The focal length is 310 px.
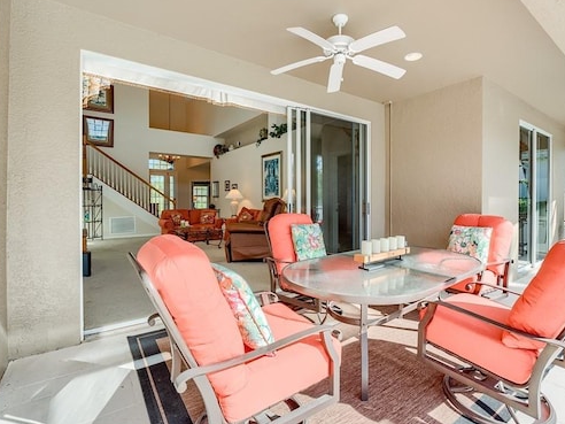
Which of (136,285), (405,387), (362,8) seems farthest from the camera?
(136,285)

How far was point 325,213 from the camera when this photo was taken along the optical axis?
443 cm

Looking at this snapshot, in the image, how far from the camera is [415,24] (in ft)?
8.06

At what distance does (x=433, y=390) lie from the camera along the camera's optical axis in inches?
71.0

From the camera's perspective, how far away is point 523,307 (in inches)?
51.7

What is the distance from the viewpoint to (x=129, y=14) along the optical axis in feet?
8.66

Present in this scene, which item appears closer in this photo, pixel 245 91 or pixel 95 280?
pixel 245 91

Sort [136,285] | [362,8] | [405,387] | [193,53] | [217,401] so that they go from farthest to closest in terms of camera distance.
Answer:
[136,285], [193,53], [362,8], [405,387], [217,401]

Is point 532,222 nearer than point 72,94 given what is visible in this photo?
No

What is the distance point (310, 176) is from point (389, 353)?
243 cm

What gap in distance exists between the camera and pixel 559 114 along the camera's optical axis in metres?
4.82

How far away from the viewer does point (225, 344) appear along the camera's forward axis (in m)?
1.19

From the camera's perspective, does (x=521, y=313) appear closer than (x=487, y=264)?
Yes

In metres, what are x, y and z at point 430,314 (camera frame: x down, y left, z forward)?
(0.58, -0.85, 1.68)

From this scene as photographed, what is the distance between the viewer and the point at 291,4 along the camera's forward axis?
231cm

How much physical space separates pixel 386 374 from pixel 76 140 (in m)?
2.93

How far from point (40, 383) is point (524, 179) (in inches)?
237

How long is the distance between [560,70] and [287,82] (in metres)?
3.19

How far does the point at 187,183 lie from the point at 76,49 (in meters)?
10.6

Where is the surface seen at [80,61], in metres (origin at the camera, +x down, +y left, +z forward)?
(-1.23, 1.61, 2.64)

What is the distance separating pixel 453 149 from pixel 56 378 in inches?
175

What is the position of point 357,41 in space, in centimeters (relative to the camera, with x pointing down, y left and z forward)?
(-118, -53, 204)

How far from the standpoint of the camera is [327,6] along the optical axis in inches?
90.5
